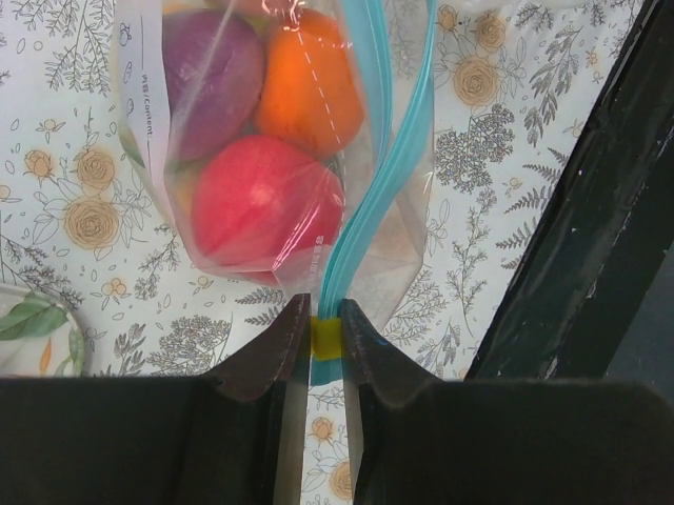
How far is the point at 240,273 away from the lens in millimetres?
194

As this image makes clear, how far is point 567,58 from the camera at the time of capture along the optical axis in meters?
0.352

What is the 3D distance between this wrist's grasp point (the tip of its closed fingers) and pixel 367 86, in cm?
7.7

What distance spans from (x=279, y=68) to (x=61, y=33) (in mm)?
210

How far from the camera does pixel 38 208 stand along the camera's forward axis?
30.4 cm

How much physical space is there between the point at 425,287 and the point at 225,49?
24.6 cm

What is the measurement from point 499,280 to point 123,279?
12.30 inches

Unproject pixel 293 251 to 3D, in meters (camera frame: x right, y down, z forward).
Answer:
(-0.015, -0.002, 0.180)

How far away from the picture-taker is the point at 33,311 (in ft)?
1.006

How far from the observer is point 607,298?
1.247 feet

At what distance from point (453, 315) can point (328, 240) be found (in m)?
0.221

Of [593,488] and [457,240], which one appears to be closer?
[593,488]

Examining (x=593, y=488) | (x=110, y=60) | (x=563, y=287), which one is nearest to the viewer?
(x=593, y=488)

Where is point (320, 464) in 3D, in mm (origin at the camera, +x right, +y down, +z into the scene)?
(-7, 181, 356)

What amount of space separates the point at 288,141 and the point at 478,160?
0.689 feet

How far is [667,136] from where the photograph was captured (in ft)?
1.223

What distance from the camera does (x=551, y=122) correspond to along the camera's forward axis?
355 mm

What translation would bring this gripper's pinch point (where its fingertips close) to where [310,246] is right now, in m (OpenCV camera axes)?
(-0.007, -0.022, 0.028)

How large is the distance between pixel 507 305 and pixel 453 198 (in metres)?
0.109

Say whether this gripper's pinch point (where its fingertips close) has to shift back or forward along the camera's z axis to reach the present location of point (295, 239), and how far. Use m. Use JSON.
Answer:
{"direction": "forward", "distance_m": 0.029}

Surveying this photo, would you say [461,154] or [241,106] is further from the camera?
[461,154]

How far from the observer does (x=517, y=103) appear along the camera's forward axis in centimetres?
34.9

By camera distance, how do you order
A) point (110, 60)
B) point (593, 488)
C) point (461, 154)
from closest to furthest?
point (593, 488) → point (110, 60) → point (461, 154)

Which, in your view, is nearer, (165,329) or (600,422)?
(600,422)

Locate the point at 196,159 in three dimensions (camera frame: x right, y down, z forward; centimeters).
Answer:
(-5.9, -4.3, 18.4)

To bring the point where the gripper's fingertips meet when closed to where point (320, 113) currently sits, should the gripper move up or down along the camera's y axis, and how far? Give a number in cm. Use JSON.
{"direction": "up", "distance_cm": 8.6}

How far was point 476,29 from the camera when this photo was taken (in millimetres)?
338
